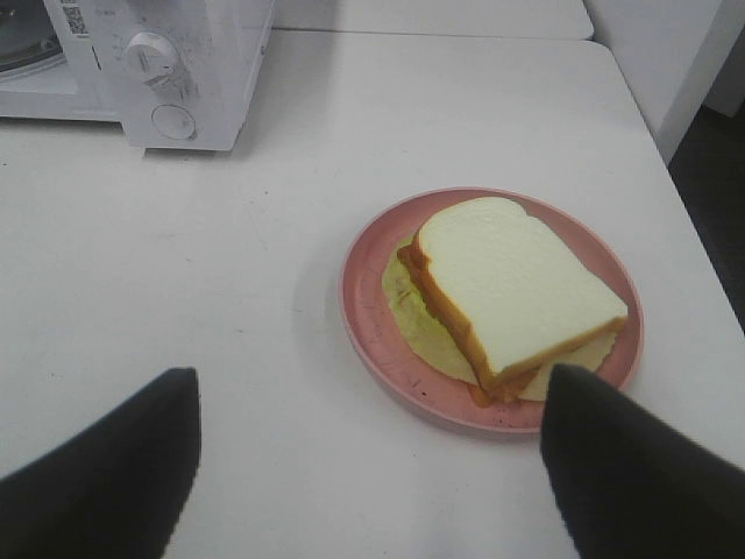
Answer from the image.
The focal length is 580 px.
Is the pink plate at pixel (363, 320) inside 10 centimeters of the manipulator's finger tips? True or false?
false
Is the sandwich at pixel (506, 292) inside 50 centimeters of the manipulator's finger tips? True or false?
true
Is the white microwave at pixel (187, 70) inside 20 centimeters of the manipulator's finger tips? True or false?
false
